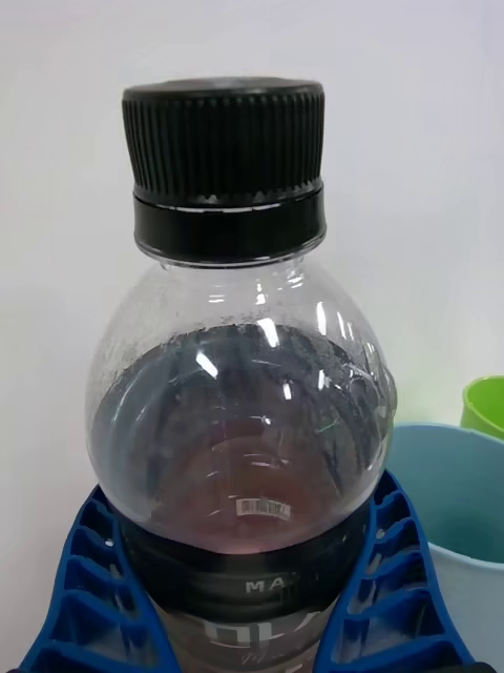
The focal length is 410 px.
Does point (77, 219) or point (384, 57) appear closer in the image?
point (77, 219)

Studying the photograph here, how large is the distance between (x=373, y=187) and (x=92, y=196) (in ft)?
0.82

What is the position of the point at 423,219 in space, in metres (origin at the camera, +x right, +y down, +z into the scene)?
(0.180, -0.124, 0.428)

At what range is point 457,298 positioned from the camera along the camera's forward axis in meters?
0.51

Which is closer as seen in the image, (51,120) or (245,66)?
(51,120)

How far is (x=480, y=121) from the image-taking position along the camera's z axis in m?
0.43

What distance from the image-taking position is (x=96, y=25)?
0.22 m

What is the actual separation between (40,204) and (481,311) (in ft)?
1.77

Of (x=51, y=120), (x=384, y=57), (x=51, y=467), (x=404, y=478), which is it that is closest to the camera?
(x=51, y=120)

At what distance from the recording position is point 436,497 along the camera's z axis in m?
0.41

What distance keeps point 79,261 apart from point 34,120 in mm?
77

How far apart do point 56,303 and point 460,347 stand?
0.50 m

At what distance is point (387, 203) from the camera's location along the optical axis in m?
0.39

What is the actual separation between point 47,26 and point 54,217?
94 mm

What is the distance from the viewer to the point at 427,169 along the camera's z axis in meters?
0.41

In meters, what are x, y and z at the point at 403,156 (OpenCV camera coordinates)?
(0.144, -0.171, 0.385)

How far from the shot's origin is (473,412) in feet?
1.41

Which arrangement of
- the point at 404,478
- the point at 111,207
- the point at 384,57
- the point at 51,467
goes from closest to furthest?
1. the point at 111,207
2. the point at 51,467
3. the point at 384,57
4. the point at 404,478

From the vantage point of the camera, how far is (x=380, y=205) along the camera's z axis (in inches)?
15.21

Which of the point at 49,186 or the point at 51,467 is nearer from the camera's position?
the point at 49,186

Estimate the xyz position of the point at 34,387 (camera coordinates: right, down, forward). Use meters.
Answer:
(-0.134, 0.030, 0.254)

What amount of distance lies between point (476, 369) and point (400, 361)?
183 millimetres

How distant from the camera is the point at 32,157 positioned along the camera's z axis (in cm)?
22.1
